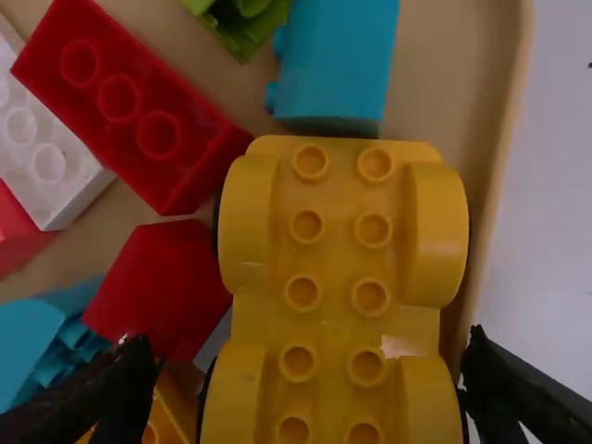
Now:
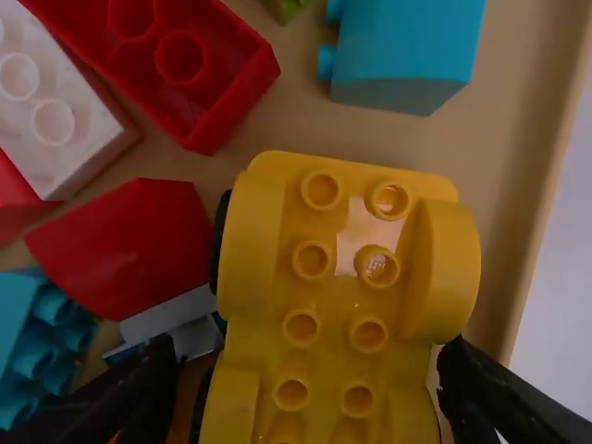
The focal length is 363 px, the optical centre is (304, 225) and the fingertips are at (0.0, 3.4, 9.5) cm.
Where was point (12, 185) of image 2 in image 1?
[17, 219]
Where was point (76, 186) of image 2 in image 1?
[71, 215]
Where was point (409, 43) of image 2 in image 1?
[334, 80]
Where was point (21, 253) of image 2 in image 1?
[34, 279]
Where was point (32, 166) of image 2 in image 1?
[34, 202]
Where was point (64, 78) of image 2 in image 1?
[56, 126]
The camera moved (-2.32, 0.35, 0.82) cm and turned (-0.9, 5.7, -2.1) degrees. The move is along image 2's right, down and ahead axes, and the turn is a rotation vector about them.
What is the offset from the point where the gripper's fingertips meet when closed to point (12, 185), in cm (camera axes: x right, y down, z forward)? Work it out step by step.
Same point in image 1: (17, 219)
Lens distortion: small
With the camera's turn undone = (17, 219) rotated by (0.9, -5.7, 2.1) degrees = (-47, 200)
Disparity in x = -47 − 12 = -59 px
Pixels from centre = -47 − 304 = -351 px
Depth = (focal length × move right − pixels from centre × move ahead) ÷ disparity = (363 × (-2.32) − (-351) × 0.82) ÷ (-59) = (-842.16 − (-287.82)) ÷ (-59) = -554.34 ÷ (-59) = 9.4 cm
Right of the camera ≈ -7.7 cm
Down from the camera ≈ -1.1 cm
From the fingertips = (right, down, depth) − fingertips = (-7.7, -1.1, 9.4) − (0.0, 3.4, 9.5) = (-7.7, -4.5, -0.1) cm
Between the fingers? no
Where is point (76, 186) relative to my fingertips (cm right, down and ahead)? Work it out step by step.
Same point in image 1: (71, 215)
Lens distortion: small
With the camera's turn undone = (71, 215) rotated by (0.9, -5.7, 2.1) degrees = (17, 198)
Disparity in x = 17 − 76 = -59 px
Pixels from centre = 17 − 304 = -287 px
Depth = (focal length × move right − pixels from centre × move ahead) ÷ disparity = (363 × (-2.32) − (-287) × 0.82) ÷ (-59) = (-842.16 − (-235.34)) ÷ (-59) = -606.82 ÷ (-59) = 10.3 cm
Right of the camera = (x − centre x) × depth ÷ focal length = (76 − 304) × 10.3 ÷ 363 = -6.5 cm
Down from the camera = (y − centre y) × depth ÷ focal length = (186 − 225) × 10.3 ÷ 363 = -1.1 cm
From the fingertips = (right, down, depth) − fingertips = (-6.5, -1.1, 10.3) − (0.0, 3.4, 9.5) = (-6.5, -4.5, 0.8) cm
Between the fingers? no
